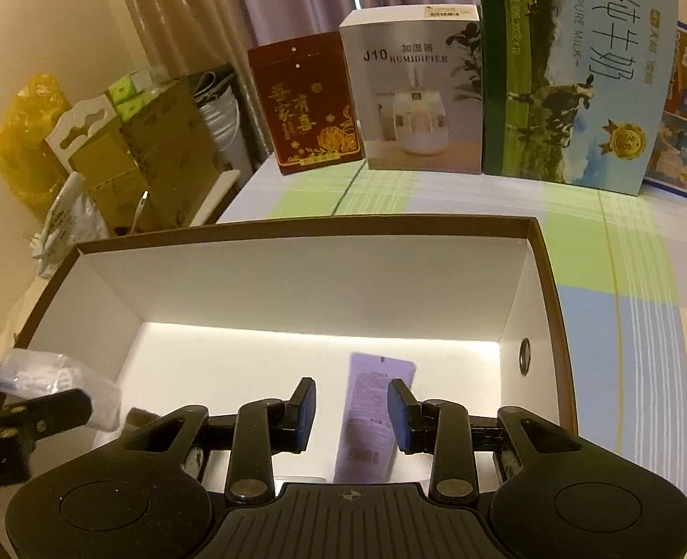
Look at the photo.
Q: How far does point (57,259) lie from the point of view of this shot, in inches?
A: 28.3 inches
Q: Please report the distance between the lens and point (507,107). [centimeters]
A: 29.2 centimeters
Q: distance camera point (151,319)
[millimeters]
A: 308 millimeters
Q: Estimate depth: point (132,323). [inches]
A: 12.0 inches
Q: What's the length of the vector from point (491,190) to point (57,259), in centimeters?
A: 100.1 centimeters
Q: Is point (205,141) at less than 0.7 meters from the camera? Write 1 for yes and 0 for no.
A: 0
